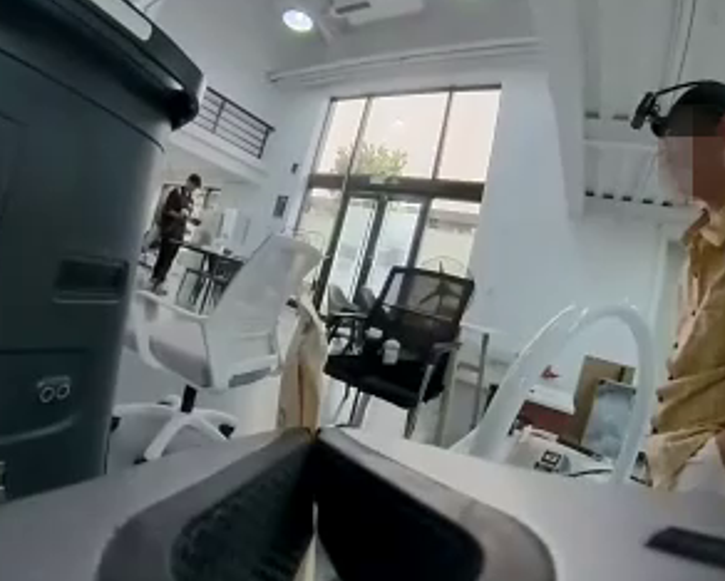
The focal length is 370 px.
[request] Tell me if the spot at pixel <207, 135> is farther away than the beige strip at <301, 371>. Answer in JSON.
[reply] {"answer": true}
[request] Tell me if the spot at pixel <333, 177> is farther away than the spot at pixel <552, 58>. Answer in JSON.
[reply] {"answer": true}
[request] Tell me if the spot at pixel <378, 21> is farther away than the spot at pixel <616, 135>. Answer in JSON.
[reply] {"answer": true}
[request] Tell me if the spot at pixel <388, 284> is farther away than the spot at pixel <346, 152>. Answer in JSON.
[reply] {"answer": false}
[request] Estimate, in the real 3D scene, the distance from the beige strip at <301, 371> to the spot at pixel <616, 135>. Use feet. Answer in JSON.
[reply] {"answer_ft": 11.7}
